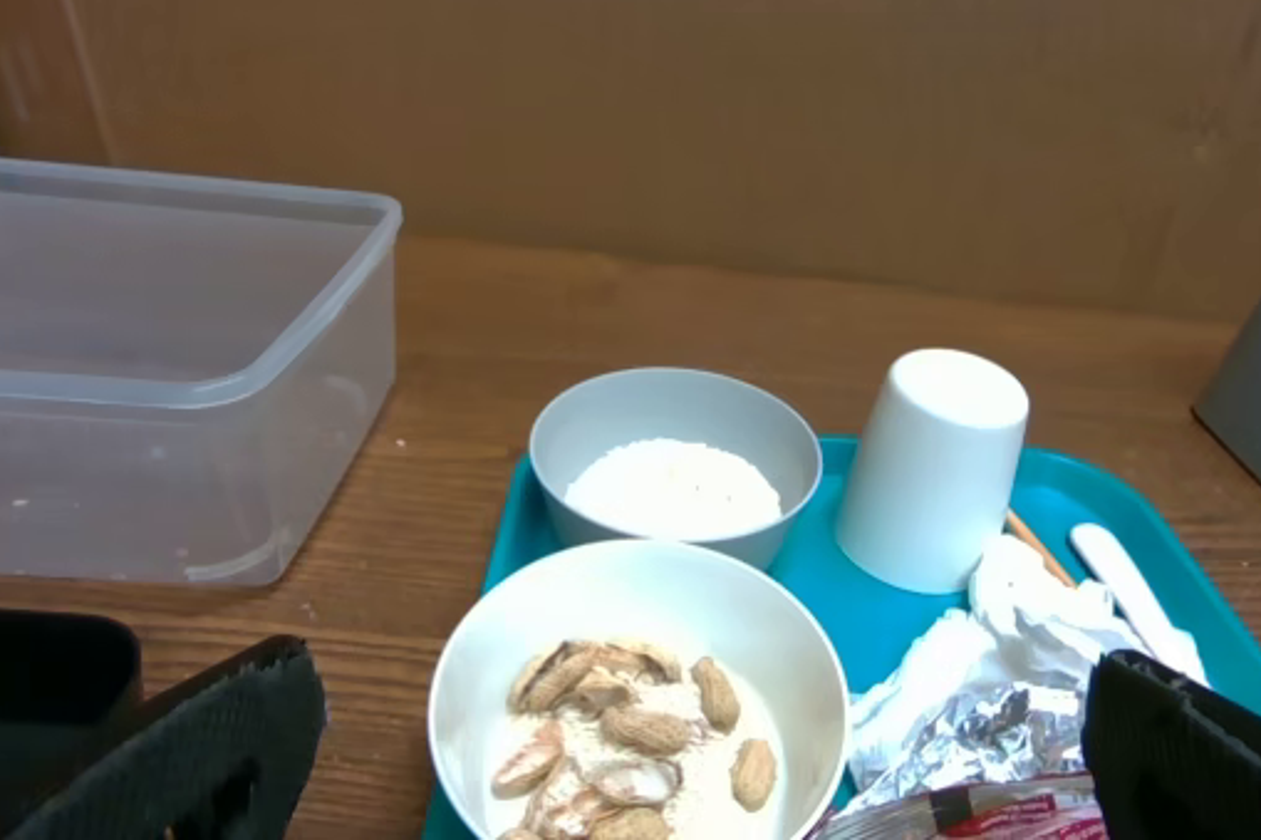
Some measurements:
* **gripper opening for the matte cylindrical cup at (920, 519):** 6.1 cm
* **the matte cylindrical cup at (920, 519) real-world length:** 10.1 cm
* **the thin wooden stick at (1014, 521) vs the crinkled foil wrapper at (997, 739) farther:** The thin wooden stick
